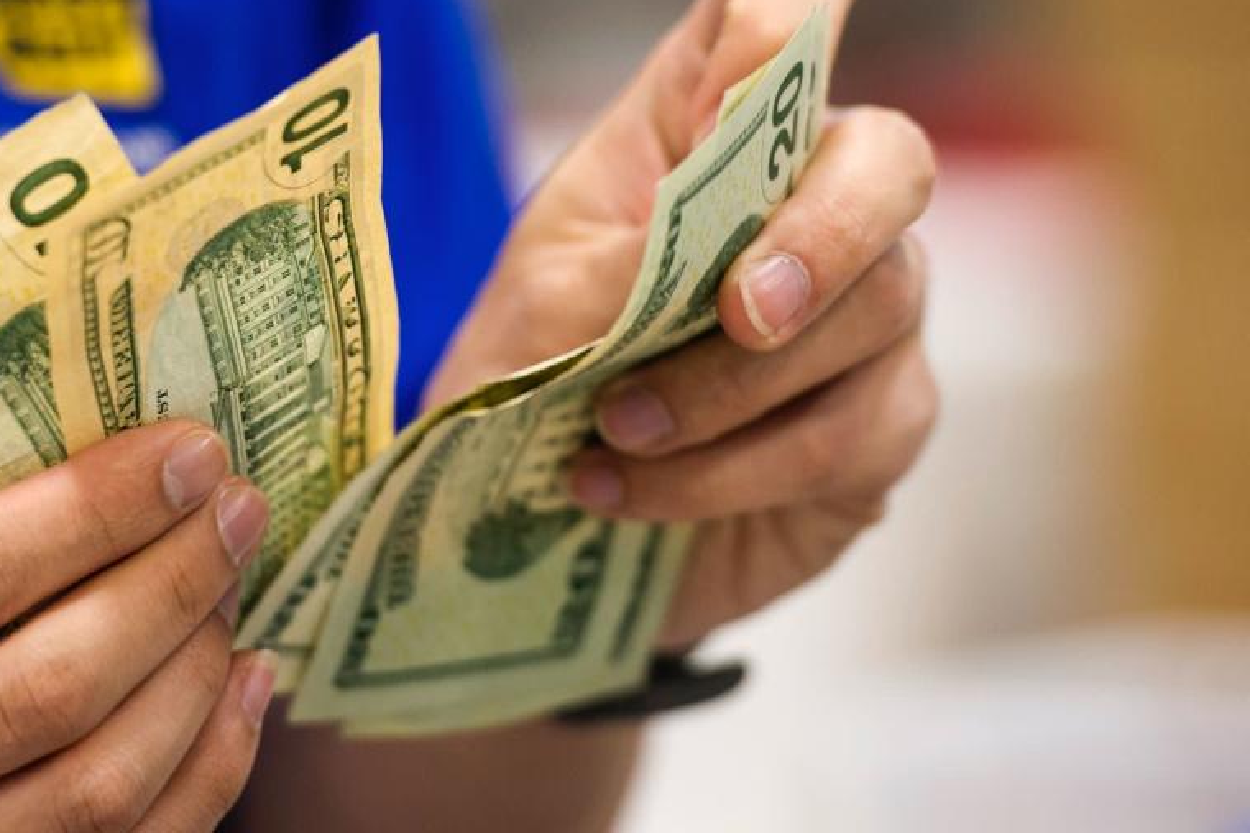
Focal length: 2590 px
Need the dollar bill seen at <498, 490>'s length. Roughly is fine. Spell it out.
Fifteen centimetres.

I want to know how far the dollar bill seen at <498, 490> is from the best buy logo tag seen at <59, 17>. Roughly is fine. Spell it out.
Sixteen centimetres.

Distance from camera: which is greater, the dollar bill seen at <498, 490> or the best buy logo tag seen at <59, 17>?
The best buy logo tag.

